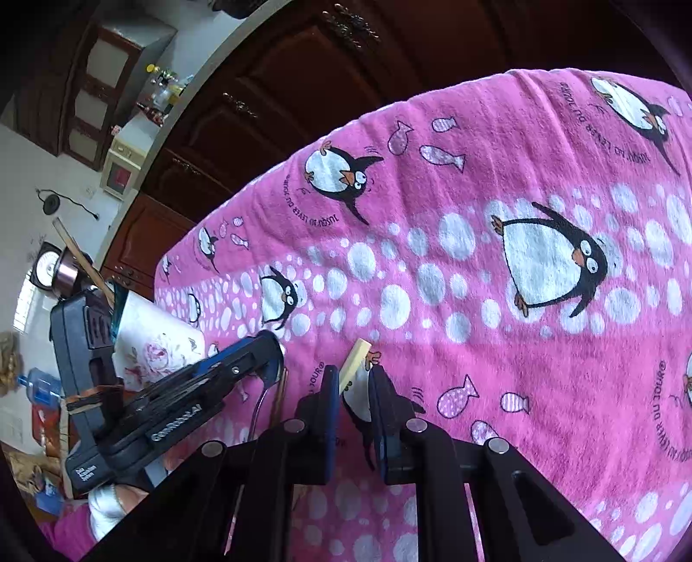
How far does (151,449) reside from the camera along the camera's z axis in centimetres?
9.0

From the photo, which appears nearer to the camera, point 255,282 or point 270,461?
point 270,461

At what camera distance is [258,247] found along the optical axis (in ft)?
0.715

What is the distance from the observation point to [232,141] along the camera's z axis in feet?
2.442

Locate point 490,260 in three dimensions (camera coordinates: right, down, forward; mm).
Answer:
(66, -22, 111)

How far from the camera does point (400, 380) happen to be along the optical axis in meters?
0.128

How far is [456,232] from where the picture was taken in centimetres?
12.3

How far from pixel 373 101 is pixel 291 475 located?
83.2 cm

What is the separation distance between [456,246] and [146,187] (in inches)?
55.43

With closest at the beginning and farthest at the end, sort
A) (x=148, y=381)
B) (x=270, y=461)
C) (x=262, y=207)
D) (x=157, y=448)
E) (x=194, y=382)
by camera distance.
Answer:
(x=270, y=461) → (x=157, y=448) → (x=194, y=382) → (x=262, y=207) → (x=148, y=381)

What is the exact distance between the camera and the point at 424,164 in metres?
0.122

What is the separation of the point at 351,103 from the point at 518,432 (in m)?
0.829

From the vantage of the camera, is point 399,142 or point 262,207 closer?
point 399,142

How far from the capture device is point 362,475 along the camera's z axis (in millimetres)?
120

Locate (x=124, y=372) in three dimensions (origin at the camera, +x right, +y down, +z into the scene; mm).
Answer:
(-227, 66, 193)

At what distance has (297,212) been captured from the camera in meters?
0.178

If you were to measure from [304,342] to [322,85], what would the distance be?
0.745 meters
